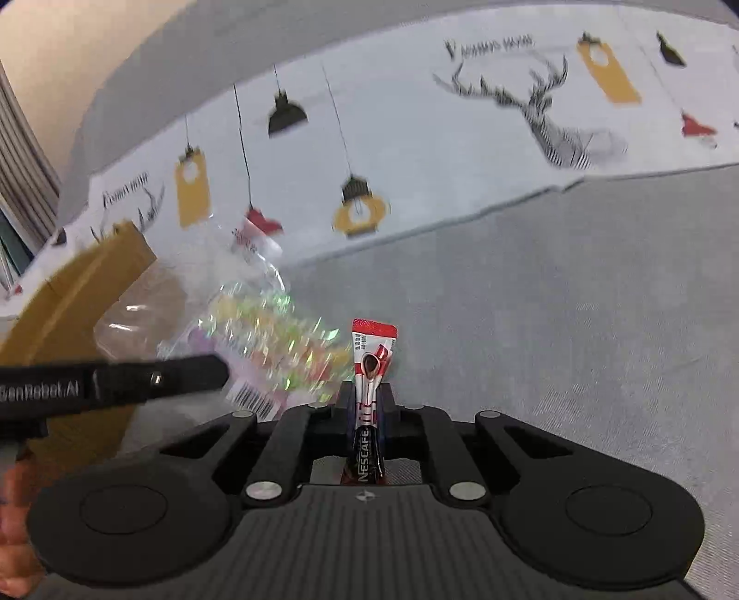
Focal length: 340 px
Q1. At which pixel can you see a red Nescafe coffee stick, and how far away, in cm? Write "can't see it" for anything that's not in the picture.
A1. x=369, y=369, 14.1 cm

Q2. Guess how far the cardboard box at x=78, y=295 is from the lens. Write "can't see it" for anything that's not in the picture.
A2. 23.6 cm

